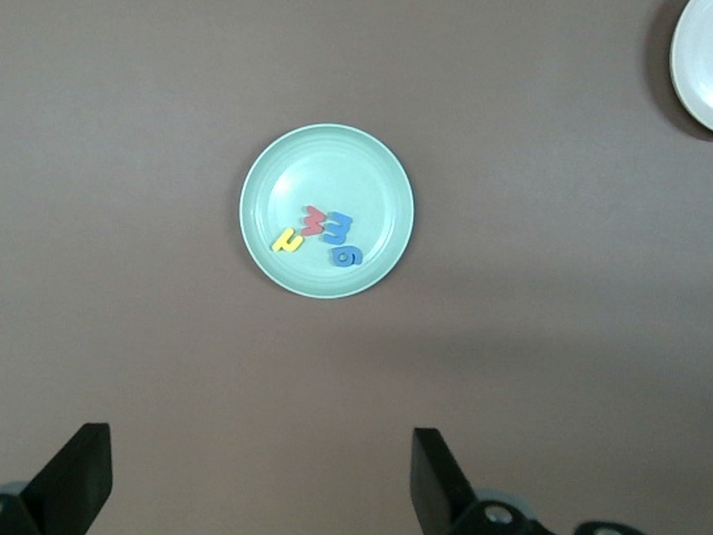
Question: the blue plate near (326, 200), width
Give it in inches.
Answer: 7.8in

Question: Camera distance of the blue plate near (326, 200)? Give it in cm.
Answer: 60.7cm

